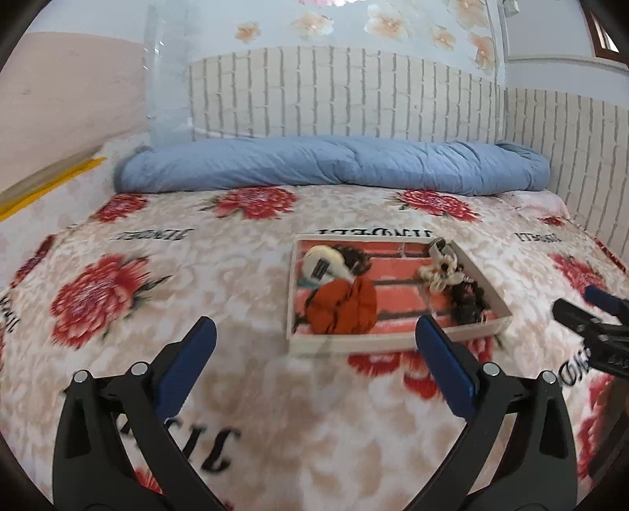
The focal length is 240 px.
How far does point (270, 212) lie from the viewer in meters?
0.632

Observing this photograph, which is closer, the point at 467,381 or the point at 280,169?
the point at 467,381

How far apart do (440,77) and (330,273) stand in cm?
131.1

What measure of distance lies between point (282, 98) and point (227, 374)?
119.6cm

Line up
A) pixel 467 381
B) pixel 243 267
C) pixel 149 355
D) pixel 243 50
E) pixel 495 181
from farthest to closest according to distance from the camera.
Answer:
pixel 243 50 > pixel 495 181 > pixel 243 267 > pixel 149 355 > pixel 467 381

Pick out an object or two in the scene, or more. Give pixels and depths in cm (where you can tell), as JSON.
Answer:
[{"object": "brick-pattern headboard wall", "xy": [346, 98], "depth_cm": 103.9}, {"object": "floral blanket", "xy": [165, 283], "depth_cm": 36.7}, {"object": "yellow strip", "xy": [54, 185]}, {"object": "rolled blue quilt", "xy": [334, 165], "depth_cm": 79.7}, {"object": "orange scrunchie", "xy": [342, 303], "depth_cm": 27.7}, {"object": "white tray", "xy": [397, 343], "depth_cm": 26.1}]

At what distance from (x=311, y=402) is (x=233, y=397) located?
84mm

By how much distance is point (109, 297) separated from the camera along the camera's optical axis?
315 millimetres

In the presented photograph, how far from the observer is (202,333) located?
0.095 metres

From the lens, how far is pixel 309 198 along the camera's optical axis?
0.721 meters

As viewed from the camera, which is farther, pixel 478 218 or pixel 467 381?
pixel 478 218

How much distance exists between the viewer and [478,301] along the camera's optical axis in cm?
31.4

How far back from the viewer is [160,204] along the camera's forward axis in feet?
2.376

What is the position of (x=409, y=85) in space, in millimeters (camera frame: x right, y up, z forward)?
(492, 861, 983)

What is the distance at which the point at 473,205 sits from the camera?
29.05 inches

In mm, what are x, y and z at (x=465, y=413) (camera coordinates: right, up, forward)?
(50, -54, 55)

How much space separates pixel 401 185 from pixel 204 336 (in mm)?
854

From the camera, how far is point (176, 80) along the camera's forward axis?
2.956 ft
